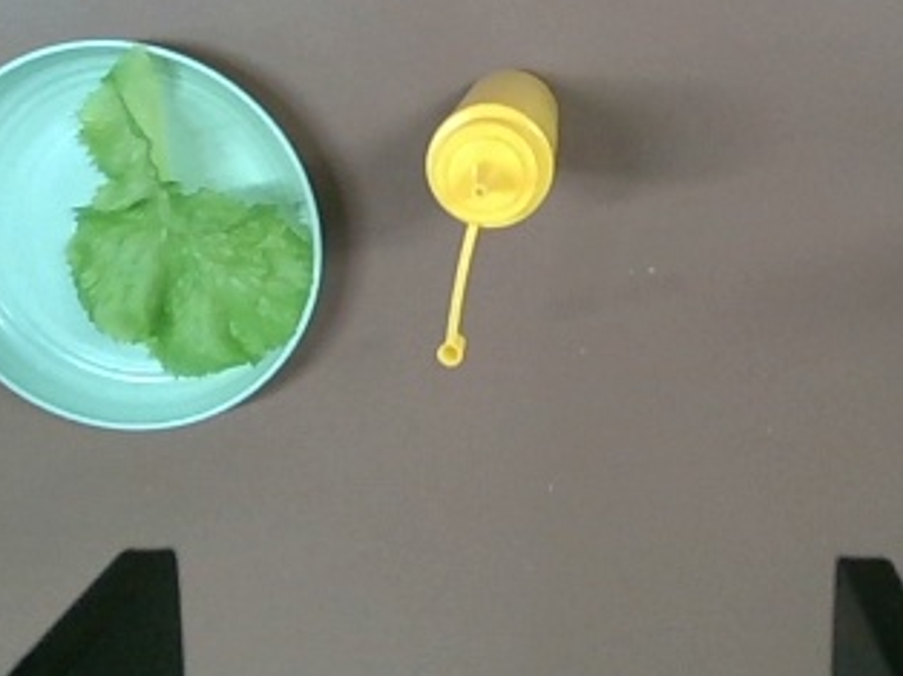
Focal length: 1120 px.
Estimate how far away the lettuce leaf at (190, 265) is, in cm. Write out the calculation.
True size ≈ 14.1 cm
Edges: (80, 139), (267, 354)
Apparent size = √((267 - 80)² + (354 - 139)²) = 285 px
Distance = focal length × true size / apparent size = 1120 × 14.1 / 285 = 55.4 cm
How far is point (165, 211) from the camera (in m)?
0.551
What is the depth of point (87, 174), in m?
0.560
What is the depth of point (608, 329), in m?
0.581
